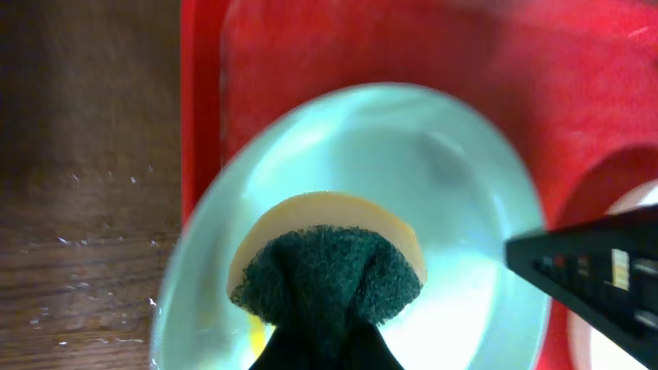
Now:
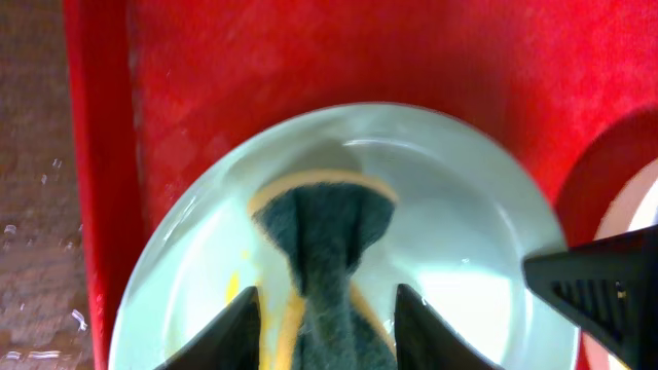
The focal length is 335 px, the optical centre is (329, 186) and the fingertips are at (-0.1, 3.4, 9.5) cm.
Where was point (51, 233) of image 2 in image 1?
[140, 230]
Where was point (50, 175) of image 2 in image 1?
[143, 176]
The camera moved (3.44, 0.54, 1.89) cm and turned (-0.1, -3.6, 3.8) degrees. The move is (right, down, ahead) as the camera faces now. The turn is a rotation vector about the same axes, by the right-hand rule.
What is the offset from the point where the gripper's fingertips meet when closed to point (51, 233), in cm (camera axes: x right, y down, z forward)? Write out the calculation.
Match in image 1: (140, 230)
Lens distortion: small
Corrected for the turn = (140, 230) rotated by (0.1, 3.6, -3.8) degrees = (170, 239)
Parallax in x = 170 - 51 = 119 px
Pixels from centre = 170 - 329 = -159 px
Depth = (focal length * move right - pixels from centre * move ahead) / parallax = (335 * 3.44 - (-159) * 1.89) / 119 = (1152.4 - (-300.51)) / 119 = 1452.91 / 119 = 12.2 cm
Right of the camera ~ -10.3 cm
Down from the camera ~ 1.8 cm
From the fingertips = (right, down, depth) - fingertips = (-10.3, 1.8, 12.2) - (-0.1, 3.4, 9.5) = (-10.2, -1.6, 2.7) cm
Between the fingers? no
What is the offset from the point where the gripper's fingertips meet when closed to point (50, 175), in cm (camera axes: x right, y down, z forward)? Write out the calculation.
Match in image 1: (143, 176)
Lens distortion: small
Corrected for the turn = (143, 176) rotated by (0.1, 3.6, -3.8) degrees = (169, 187)
Parallax in x = 169 - 50 = 119 px
Pixels from centre = 169 - 329 = -160 px
Depth = (focal length * move right - pixels from centre * move ahead) / parallax = (335 * 3.44 - (-160) * 1.89) / 119 = (1152.4 - (-302.4)) / 119 = 1454.8 / 119 = 12.2 cm
Right of the camera = (x - centre x) * depth / focal length = (50 - 329) * 12.2 / 335 = -10.2 cm
Down from the camera = (y - centre y) * depth / focal length = (175 - 186) * 12.2 / 335 = -0.4 cm
From the fingertips = (right, down, depth) - fingertips = (-10.2, -0.4, 12.2) - (-0.1, 3.4, 9.5) = (-10.1, -3.8, 2.7) cm
Between the fingers? no
